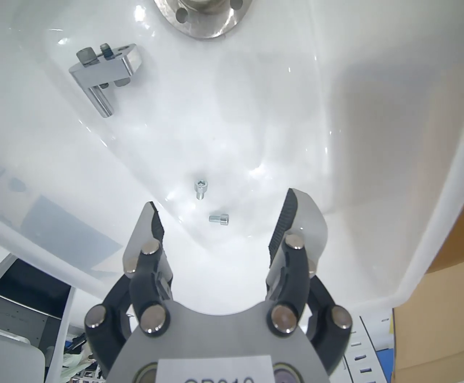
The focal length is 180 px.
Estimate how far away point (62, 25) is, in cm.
9.8
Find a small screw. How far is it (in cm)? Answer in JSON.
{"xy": [223, 218], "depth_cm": 20.7}
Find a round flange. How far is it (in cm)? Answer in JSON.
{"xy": [200, 19], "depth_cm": 9.8}
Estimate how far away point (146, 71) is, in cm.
11.8
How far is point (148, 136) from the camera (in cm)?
14.8
